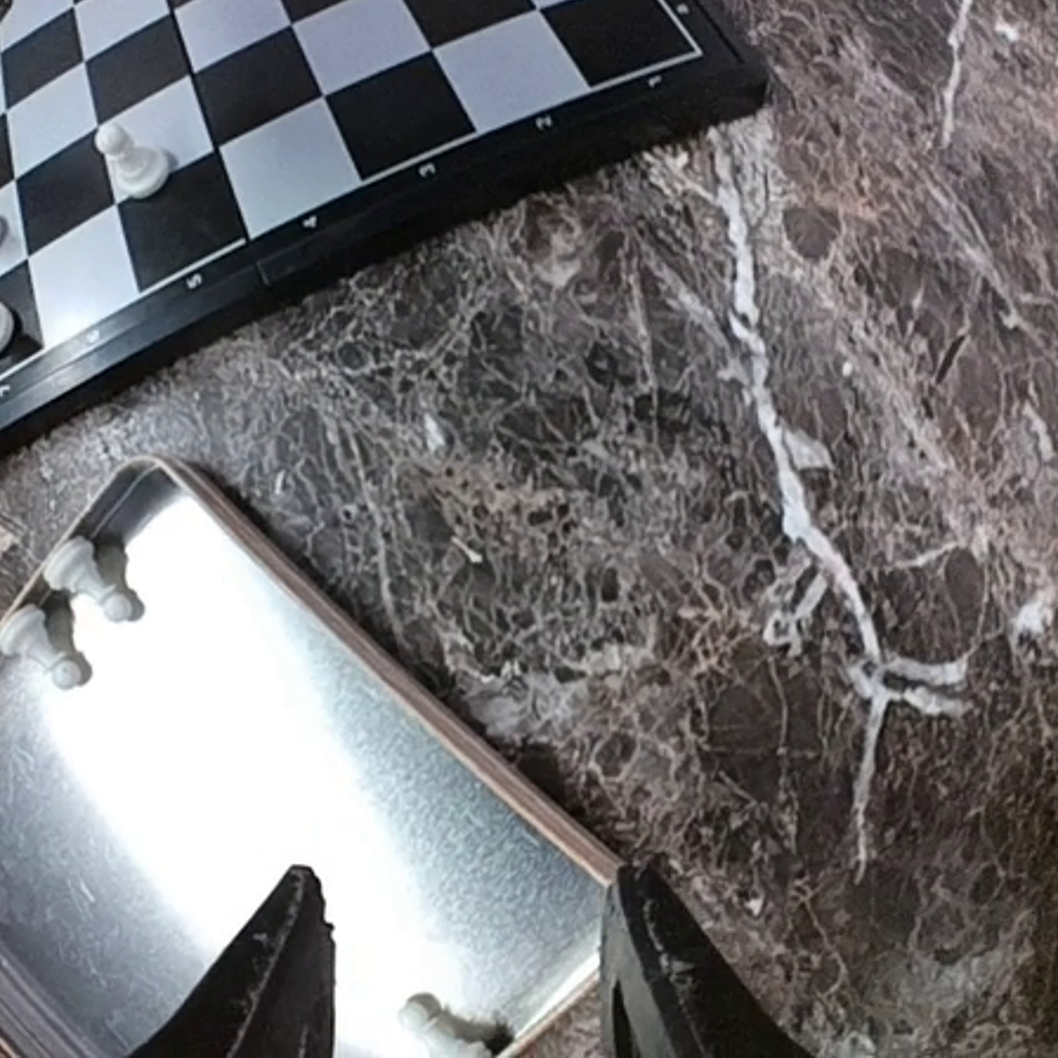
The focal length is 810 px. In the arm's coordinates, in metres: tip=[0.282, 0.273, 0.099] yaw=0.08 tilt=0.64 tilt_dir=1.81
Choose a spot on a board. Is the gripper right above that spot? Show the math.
Board: pixel (353, 88)
Going straight down, the gripper lands at: (508, 799)
Gap right in the picture ≈ -0.038 m
Gap up in the picture ≈ 0.176 m
Picture right, in the arm's axes = (cos(yaw), sin(yaw)) = (cos(0.08), sin(0.08)) = (0.997, 0.080)
Picture up, in the arm's axes = (-sin(yaw), cos(yaw)) = (-0.080, 0.997)
Move = gap right × picture right + gap up × picture up = -0.038 × (0.997, 0.080) + 0.176 × (-0.080, 0.997) = (-0.052, 0.172) m
Target = tip + move = (0.282, 0.273) + (-0.052, 0.172) = (0.230, 0.445) m
Length of the move = √((-0.052)² + 0.172²) = 0.180 m
Lined up (within 0.02 m)? 0.180 ≥ 0.02, so no
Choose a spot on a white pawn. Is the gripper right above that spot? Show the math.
White pawn: pixel (138, 166)
Going straight down, the gripper lands at: (508, 799)
Gap right in the picture ≈ -0.098 m
Gap up in the picture ≈ 0.158 m
Picture right, in the arm's axes = (cos(yaw), sin(yaw)) = (cos(0.08), sin(0.08)) = (0.997, 0.080)
Picture up, in the arm's axes = (-sin(yaw), cos(yaw)) = (-0.080, 0.997)
Move = gap right × picture right + gap up × picture up = -0.098 × (0.997, 0.080) + 0.158 × (-0.080, 0.997) = (-0.110, 0.150) m
Target = tip + move = (0.282, 0.273) + (-0.110, 0.150) = (0.172, 0.423) m
Length of the move = √((-0.110)² + 0.150²) = 0.186 m
Lined up (within 0.02 m)? 0.186 ≥ 0.02, so no
